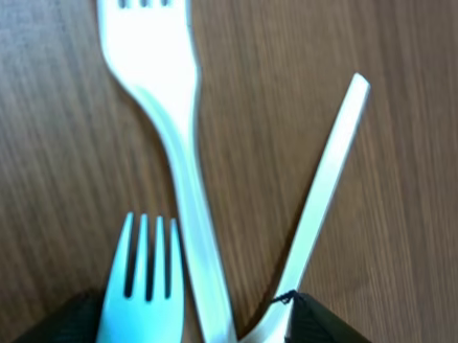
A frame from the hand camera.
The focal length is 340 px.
What distance is the white fork at (144, 31) from the robot's fingertips? -> 80 millimetres.
